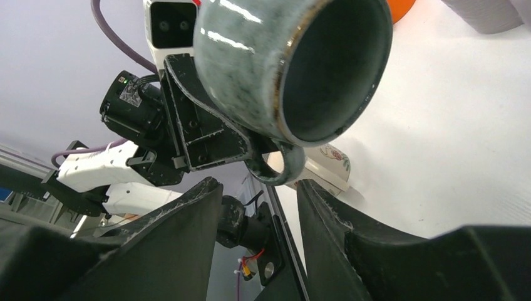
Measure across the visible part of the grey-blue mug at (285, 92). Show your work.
True size ≈ 8.8 cm
Edge pixels: (206, 92), (374, 92)
Size in pixels = 374 - 206 = 168 px
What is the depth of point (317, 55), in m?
0.15
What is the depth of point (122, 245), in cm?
4.6
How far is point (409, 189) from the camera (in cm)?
35.2
